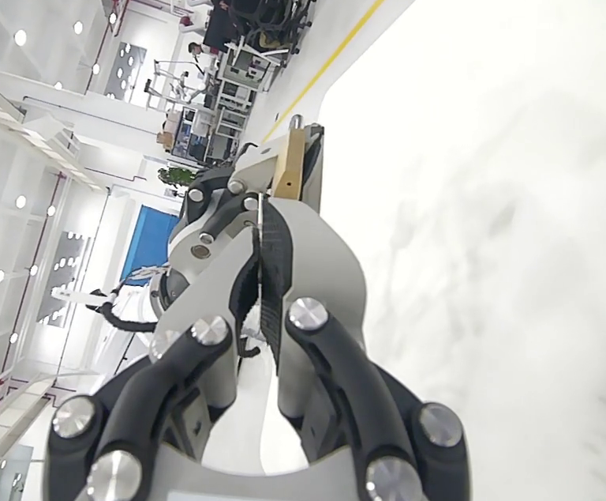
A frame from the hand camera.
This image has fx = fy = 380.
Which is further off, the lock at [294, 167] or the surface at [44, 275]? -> The surface at [44, 275]
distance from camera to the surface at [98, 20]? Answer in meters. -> 5.39m
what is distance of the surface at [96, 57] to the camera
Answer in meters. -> 5.47m
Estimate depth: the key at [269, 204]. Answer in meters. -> 0.12m
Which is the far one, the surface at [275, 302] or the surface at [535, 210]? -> The surface at [535, 210]
